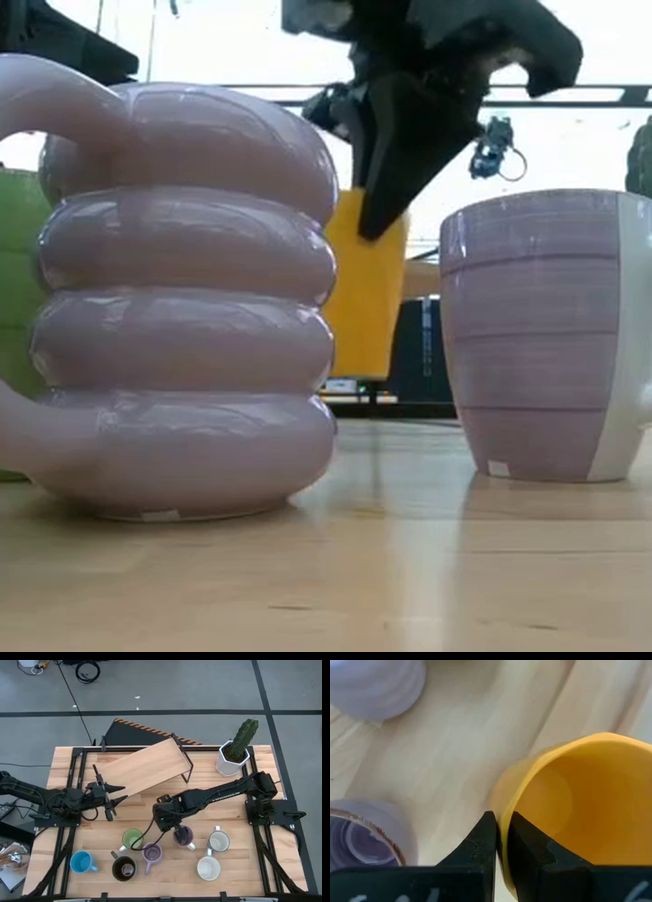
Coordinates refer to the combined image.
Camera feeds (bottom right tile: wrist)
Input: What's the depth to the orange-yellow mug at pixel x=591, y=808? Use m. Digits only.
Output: 0.155
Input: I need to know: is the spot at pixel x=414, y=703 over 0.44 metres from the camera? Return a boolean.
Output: false
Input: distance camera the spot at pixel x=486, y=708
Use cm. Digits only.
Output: 21.7
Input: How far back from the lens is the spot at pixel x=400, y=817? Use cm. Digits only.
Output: 20.4
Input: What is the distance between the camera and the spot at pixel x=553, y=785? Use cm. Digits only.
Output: 16.4
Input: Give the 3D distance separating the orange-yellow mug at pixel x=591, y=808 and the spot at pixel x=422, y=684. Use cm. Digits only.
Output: 16.6
